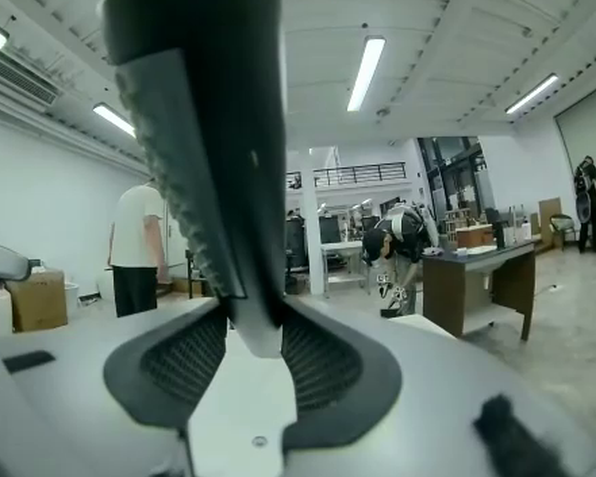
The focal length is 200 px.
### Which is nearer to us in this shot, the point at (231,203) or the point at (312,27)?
point at (231,203)

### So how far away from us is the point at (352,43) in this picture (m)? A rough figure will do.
1.6

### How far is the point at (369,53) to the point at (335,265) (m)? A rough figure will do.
3.4

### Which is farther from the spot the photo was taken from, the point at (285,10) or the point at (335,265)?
point at (335,265)

